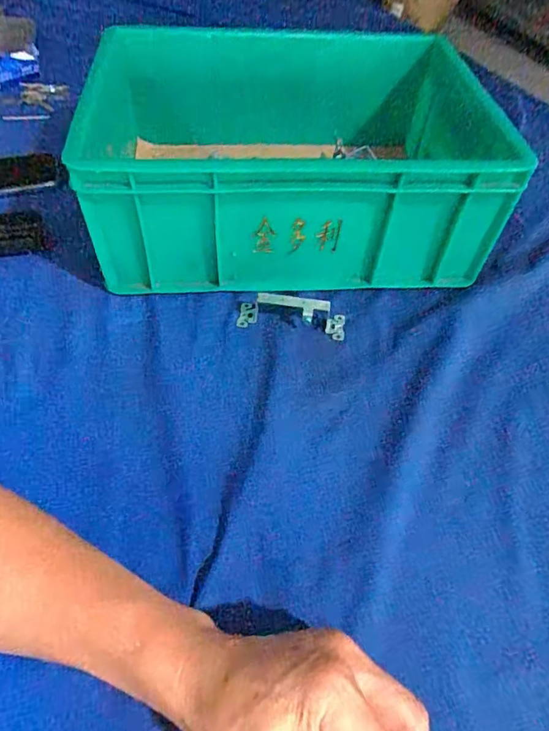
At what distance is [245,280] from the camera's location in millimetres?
501

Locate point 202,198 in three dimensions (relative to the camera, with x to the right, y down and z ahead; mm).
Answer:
(-61, -142, 418)

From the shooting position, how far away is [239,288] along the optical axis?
50.8cm

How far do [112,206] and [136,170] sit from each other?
0.053m

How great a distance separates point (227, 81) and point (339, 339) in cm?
39.7

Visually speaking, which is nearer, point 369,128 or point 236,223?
point 236,223

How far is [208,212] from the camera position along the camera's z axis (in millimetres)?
431

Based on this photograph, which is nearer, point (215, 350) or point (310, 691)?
point (310, 691)

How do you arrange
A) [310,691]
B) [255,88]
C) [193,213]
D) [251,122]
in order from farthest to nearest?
1. [251,122]
2. [255,88]
3. [193,213]
4. [310,691]

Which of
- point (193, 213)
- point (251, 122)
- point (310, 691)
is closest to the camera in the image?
point (310, 691)

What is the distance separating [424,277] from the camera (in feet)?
1.678

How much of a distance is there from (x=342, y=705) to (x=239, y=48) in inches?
24.57

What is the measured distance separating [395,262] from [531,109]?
0.410 metres

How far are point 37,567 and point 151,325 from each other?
0.281 metres

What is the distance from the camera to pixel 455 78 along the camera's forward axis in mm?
583

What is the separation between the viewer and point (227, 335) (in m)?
0.496

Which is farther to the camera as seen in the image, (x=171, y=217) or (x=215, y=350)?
(x=215, y=350)

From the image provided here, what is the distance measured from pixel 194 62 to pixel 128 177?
0.348 metres

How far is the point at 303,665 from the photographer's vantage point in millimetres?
238

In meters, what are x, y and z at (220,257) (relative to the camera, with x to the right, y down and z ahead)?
(-0.053, -0.105, 0.476)

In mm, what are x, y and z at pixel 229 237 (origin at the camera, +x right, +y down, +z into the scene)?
(-42, -119, 457)

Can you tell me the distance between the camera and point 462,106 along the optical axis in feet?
1.988

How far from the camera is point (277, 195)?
41.9 centimetres
